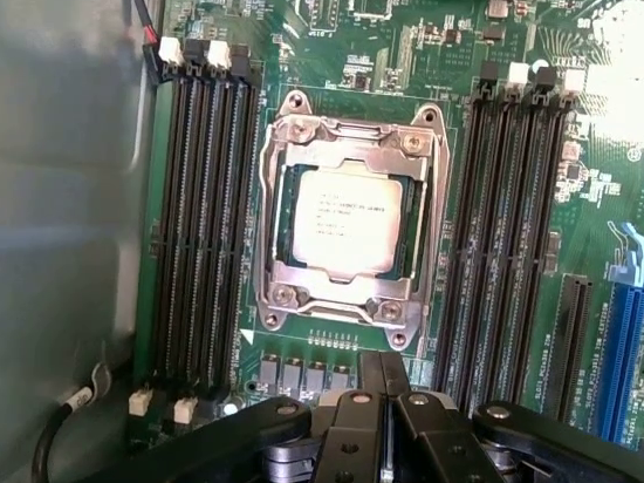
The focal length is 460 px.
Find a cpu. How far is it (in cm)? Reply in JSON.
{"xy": [344, 224], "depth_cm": 19.1}
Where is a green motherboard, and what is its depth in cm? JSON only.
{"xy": [356, 36], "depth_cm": 19.3}
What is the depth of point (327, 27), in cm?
19.4
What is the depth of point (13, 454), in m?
0.16
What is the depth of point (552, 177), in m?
0.18
